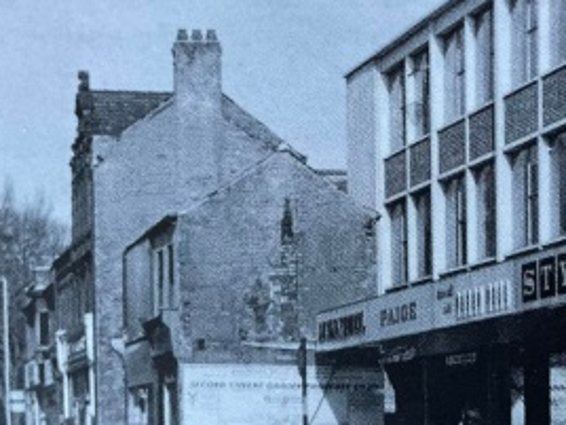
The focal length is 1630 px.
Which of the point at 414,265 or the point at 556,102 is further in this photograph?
the point at 414,265

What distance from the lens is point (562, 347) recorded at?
74.5ft

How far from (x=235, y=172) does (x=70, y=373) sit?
5.49 meters

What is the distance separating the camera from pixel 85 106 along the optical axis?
10.3 metres

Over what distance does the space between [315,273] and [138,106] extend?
2130 centimetres

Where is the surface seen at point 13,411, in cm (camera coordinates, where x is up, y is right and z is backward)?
(-264, -358, -2206)

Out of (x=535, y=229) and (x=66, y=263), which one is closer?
(x=66, y=263)

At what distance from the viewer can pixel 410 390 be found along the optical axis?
1199 inches

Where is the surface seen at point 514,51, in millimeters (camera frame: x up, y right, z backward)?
(2322, 3344, -23490)

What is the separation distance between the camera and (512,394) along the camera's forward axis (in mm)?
22800

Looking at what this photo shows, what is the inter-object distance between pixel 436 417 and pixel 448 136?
4.92m

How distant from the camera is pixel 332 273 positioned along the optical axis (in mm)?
33524

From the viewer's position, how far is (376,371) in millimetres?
31487

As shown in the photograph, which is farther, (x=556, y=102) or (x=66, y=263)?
(x=556, y=102)

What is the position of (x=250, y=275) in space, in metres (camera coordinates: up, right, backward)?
(-1.38, -0.71, -35.74)

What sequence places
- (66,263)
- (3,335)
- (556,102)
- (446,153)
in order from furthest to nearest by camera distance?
(446,153) > (556,102) > (66,263) > (3,335)

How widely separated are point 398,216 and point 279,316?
11.3ft

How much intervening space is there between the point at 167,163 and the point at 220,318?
192 inches

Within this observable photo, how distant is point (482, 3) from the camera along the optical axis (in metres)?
21.2

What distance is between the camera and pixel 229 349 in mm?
33695

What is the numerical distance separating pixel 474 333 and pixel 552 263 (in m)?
2.71

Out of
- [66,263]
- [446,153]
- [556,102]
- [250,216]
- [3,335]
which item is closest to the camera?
[3,335]

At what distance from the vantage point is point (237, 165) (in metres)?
30.6
